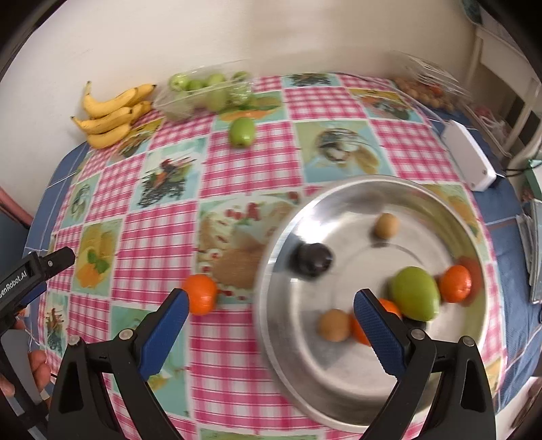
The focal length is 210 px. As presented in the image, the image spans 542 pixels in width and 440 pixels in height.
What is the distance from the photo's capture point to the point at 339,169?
22.9 centimetres

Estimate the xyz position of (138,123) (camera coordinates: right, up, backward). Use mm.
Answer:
(-310, 259, -368)

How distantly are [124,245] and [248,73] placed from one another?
333mm

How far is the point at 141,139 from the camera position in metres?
0.322

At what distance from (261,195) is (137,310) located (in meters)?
0.192

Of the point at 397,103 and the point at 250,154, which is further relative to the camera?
the point at 397,103

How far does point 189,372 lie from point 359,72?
59.5 cm

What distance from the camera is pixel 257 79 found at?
36.1 centimetres

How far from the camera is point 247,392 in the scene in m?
0.143

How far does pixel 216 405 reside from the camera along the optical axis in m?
0.138

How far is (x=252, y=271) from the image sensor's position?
19.2cm

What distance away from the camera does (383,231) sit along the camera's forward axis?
17.4cm

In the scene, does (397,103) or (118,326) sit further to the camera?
(397,103)

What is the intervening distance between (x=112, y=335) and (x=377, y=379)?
0.951 ft

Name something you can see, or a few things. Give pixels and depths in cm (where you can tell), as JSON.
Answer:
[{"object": "white box", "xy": [469, 157]}, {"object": "loose green fruit", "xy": [243, 132], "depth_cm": 23.7}, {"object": "orange", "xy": [202, 294], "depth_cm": 15.8}, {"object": "steel bowl", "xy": [338, 399], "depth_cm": 12.3}, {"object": "dark plum", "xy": [313, 259], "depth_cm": 16.8}]

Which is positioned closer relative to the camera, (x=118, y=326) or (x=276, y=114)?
(x=118, y=326)

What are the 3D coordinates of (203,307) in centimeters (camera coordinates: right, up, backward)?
(-5.5, -6.2, -15.8)

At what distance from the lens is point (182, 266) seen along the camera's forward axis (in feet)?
0.667
